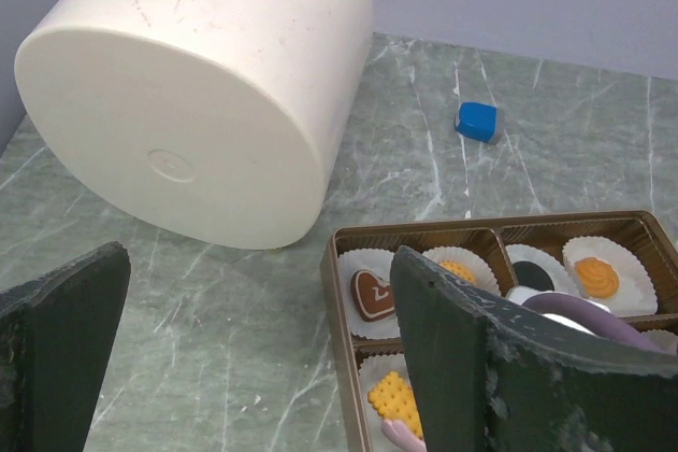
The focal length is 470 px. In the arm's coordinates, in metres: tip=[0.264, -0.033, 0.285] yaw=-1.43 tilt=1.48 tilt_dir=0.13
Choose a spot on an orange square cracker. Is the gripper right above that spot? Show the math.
Orange square cracker: pixel (392, 396)
Where the gripper would land: (237, 406)
Gap right in the picture ≈ 0.123 m
Gap up in the picture ≈ 0.007 m
Picture right, in the arm's axes = (cos(yaw), sin(yaw)) = (cos(-1.43), sin(-1.43)) = (0.140, -0.990)
Picture up, in the arm's axes = (-sin(yaw), cos(yaw)) = (0.990, 0.140)
Move = gap right × picture right + gap up × picture up = 0.123 × (0.140, -0.990) + 0.007 × (0.990, 0.140) = (0.024, -0.121) m
New position = tip + move = (0.264, -0.033) + (0.024, -0.121) = (0.288, -0.154) m
Distance to move = √(0.024² + (-0.121)²) = 0.123 m
Lined up (within 0.02 m)? 0.123 ≥ 0.02, so no
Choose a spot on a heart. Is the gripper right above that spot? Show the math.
Heart: pixel (371, 294)
Where the gripper would land: (237, 406)
Gap right in the picture ≈ 0.114 m
Gap up in the picture ≈ 0.095 m
Picture right, in the arm's axes = (cos(yaw), sin(yaw)) = (cos(-1.43), sin(-1.43)) = (0.140, -0.990)
Picture up, in the arm's axes = (-sin(yaw), cos(yaw)) = (0.990, 0.140)
Move = gap right × picture right + gap up × picture up = 0.114 × (0.140, -0.990) + 0.095 × (0.990, 0.140) = (0.110, -0.100) m
New position = tip + move = (0.264, -0.033) + (0.110, -0.100) = (0.374, -0.133) m
Distance to move = √(0.110² + (-0.100)²) = 0.149 m
Lined up (within 0.02 m)? 0.149 ≥ 0.02, so no
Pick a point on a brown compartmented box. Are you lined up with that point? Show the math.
Brown compartmented box: pixel (575, 221)
Where the gripper would land: (237, 406)
Gap right in the picture ≈ 0.312 m
Gap up in the picture ≈ 0.162 m
Picture right, in the arm's axes = (cos(yaw), sin(yaw)) = (cos(-1.43), sin(-1.43)) = (0.140, -0.990)
Picture up, in the arm's axes = (-sin(yaw), cos(yaw)) = (0.990, 0.140)
Move = gap right × picture right + gap up × picture up = 0.312 × (0.140, -0.990) + 0.162 × (0.990, 0.140) = (0.204, -0.286) m
New position = tip + move = (0.264, -0.033) + (0.204, -0.286) = (0.468, -0.319) m
Distance to move = √(0.204² + (-0.286)²) = 0.351 m
Lined up (within 0.02 m)? 0.351 ≥ 0.02, so no
